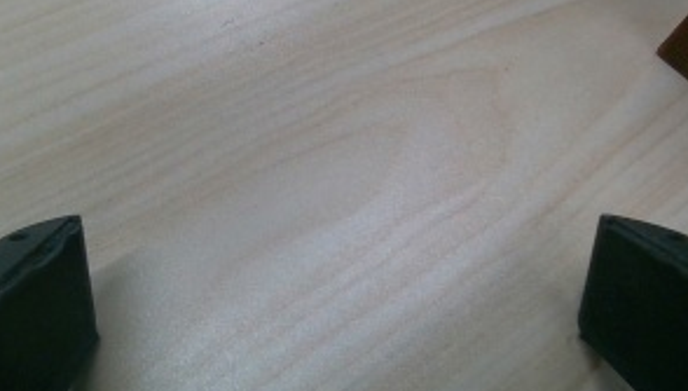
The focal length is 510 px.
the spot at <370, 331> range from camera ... 10.1 centimeters
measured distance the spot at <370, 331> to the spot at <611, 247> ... 4.4 centimeters
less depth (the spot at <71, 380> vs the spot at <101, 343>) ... the spot at <71, 380>
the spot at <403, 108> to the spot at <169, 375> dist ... 8.0 centimeters
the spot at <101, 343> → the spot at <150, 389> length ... 1.5 centimeters
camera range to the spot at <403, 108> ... 12.6 centimeters
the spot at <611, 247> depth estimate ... 8.8 centimeters
